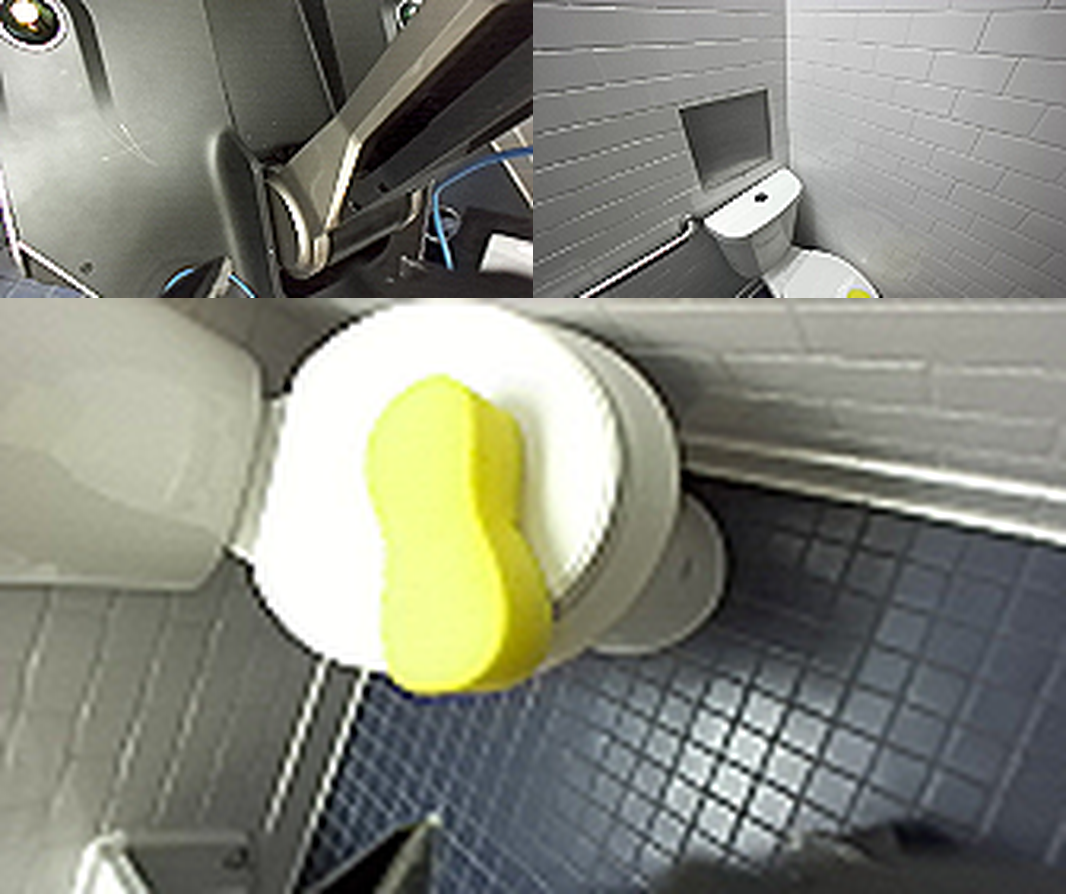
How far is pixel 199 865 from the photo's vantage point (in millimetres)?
1050

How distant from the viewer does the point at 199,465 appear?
64.9cm

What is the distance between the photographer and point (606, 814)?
82.7 cm

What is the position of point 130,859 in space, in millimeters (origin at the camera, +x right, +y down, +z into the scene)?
(-666, 444, 944)

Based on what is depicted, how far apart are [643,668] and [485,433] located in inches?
20.79

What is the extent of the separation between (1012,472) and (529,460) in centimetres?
43.4

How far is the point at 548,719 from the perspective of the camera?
3.010 ft

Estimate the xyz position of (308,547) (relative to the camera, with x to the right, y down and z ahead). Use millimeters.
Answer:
(-232, -58, 611)

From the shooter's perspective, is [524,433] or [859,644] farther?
[859,644]

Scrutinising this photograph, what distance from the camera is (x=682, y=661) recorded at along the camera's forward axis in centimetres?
79.1

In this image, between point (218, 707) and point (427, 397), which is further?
point (218, 707)

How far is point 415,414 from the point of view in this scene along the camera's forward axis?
417 mm

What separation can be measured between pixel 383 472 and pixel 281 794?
3.239 ft

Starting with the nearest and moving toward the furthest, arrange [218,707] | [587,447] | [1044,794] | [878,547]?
[587,447]
[1044,794]
[878,547]
[218,707]

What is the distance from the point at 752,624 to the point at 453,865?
2.184 feet

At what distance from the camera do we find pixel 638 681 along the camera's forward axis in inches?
32.59

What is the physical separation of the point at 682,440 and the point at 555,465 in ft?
1.355

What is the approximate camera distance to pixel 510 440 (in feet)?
1.361

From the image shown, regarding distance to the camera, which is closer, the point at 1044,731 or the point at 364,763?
the point at 1044,731

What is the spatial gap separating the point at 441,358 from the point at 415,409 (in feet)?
0.352

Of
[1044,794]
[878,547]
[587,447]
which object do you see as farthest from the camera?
[878,547]

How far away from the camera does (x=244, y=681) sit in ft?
3.427

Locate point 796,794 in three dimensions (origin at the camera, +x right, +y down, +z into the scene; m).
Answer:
(0.343, 0.240, 0.680)
